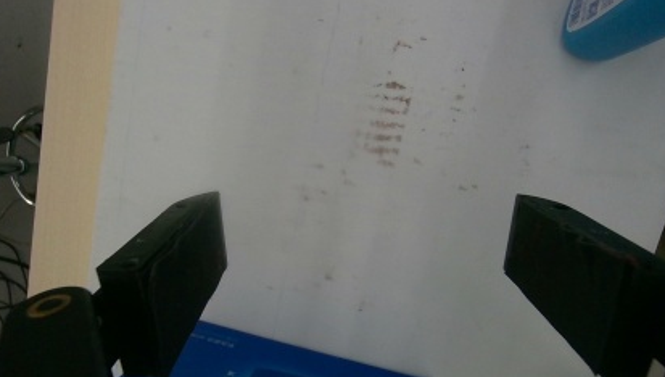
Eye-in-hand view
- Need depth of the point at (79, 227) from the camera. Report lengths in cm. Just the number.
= 36.0
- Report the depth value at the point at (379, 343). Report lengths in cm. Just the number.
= 32.8
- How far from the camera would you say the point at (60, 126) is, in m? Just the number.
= 0.352
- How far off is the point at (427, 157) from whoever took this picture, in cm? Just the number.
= 30.2
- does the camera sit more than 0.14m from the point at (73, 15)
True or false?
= True.
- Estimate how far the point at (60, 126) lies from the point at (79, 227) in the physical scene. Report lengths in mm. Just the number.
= 106
